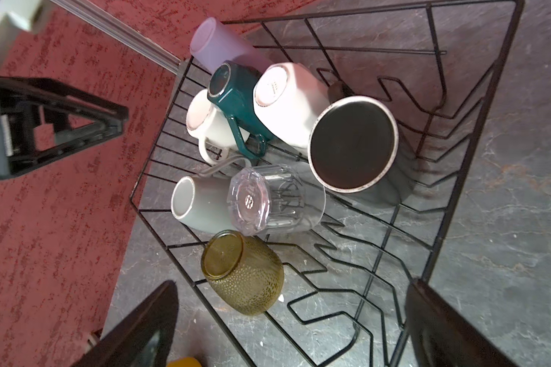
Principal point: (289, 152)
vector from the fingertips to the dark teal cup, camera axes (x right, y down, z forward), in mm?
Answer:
(-67, -133, 224)
